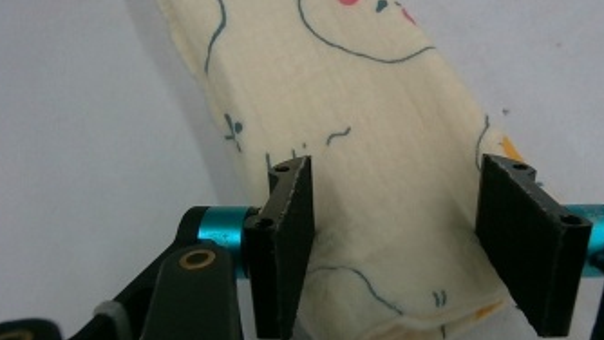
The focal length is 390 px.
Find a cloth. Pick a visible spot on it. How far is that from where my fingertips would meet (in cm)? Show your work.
Where the fingertips would meet: at (386, 196), depth ≈ 11.2 cm
Cloth: at (333, 87), depth ≈ 12.2 cm
Forward = object depth − fingertip depth = 12.2 − 11.2 = 1.0 cm
Right of the fingertips ≈ -1.6 cm
Down from the fingertips ≈ -3.3 cm
Distance = √(forward² + right² + down²) = √(1.0² + (-1.6)² + (-3.3)²) = 3.8 cm
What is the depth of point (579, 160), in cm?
11.9
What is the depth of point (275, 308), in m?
0.067
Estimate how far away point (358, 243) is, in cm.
9.4
